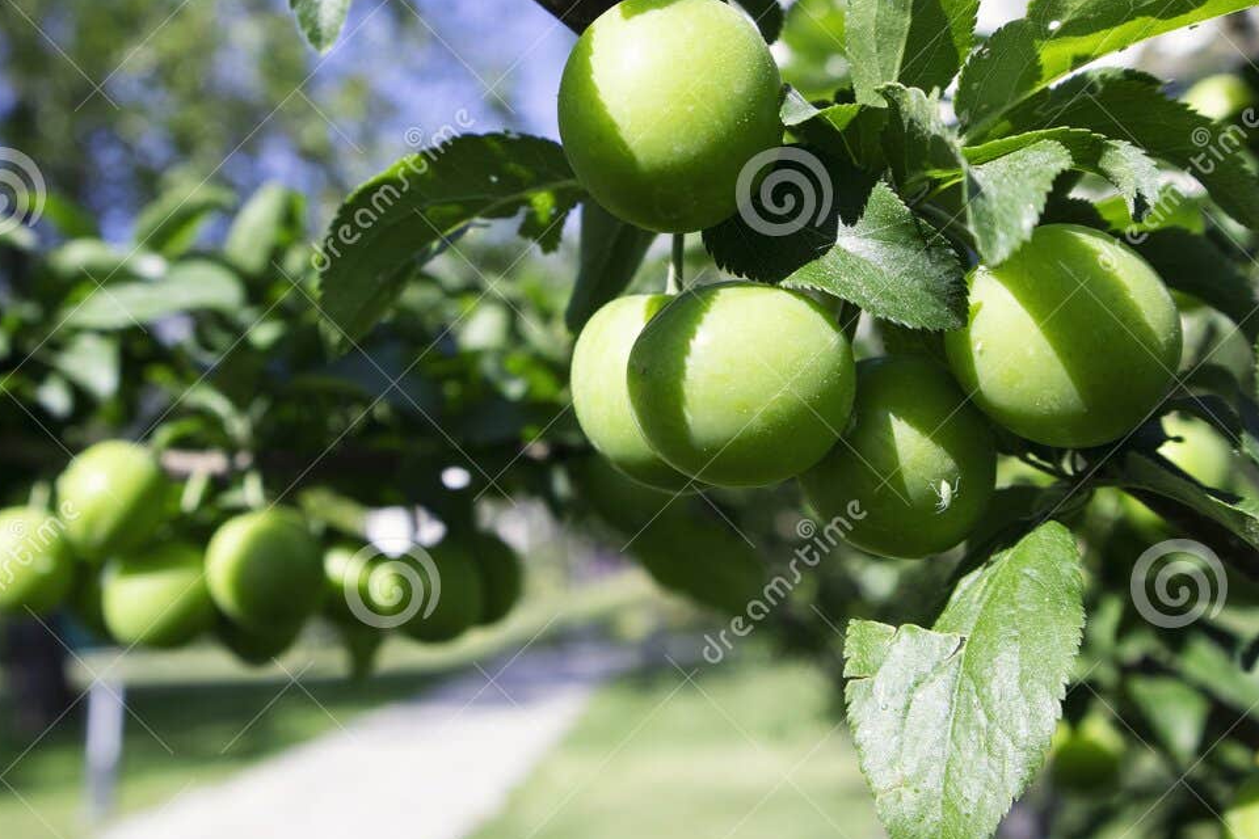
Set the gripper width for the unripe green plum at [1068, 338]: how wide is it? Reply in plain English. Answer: The physical width of the unripe green plum at [1068, 338] comes out to 3.4cm.
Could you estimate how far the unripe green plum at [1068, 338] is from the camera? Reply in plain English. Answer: In this image, the depth of the unripe green plum at [1068, 338] is roughly 21.5cm.
